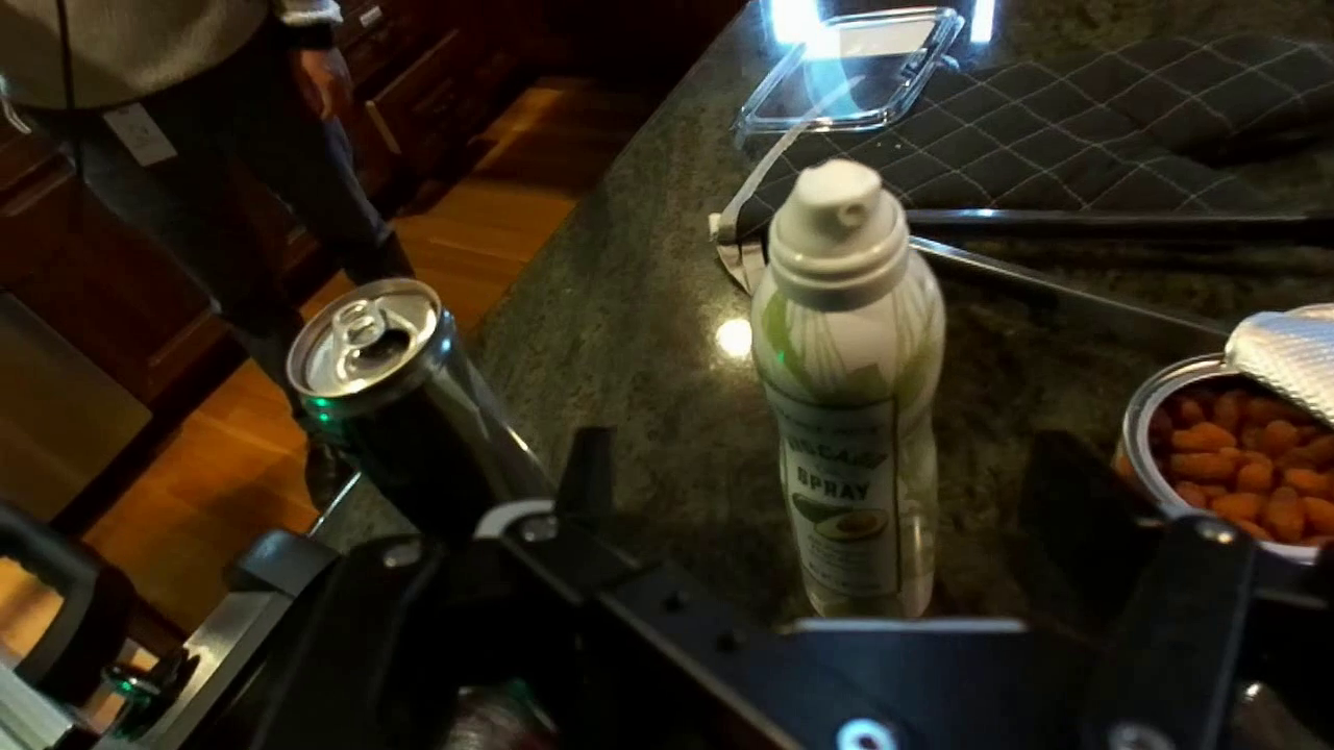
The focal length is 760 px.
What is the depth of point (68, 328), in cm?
161.6
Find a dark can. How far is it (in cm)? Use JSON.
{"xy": [438, 449], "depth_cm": 27.3}
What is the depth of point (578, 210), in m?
0.558
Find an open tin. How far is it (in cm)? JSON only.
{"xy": [1136, 427], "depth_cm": 28.6}
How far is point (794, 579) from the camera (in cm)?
34.0
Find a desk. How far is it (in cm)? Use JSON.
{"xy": [646, 303], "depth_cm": 47.5}
